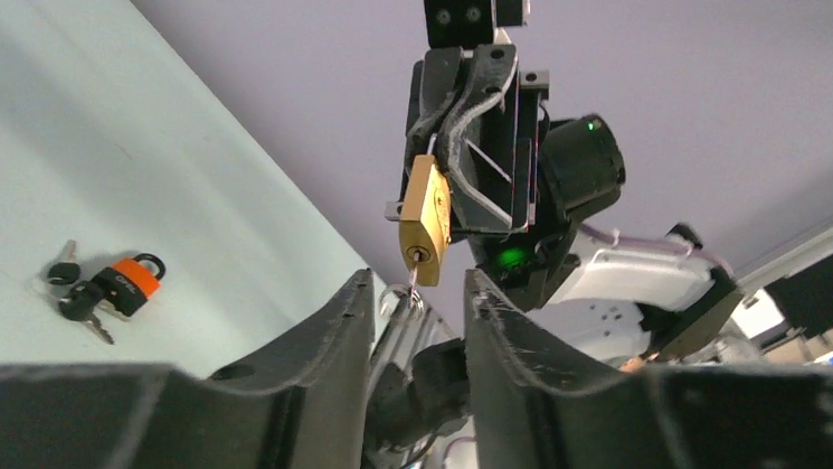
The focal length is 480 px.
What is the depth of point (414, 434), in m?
0.550
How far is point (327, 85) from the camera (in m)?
0.790
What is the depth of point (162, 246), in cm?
50.7
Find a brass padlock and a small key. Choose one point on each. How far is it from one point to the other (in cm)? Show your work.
Brass padlock: at (425, 209), depth ≈ 16.3 cm
Small key: at (63, 274), depth ≈ 39.9 cm
Difference across the image ≈ 30.7 cm
Depth difference = 39.9 − 16.3 = 23.6 cm
Total distance = √(difference across the image² + depth difference²) = √(30.7² + 23.6²) = 38.7 cm
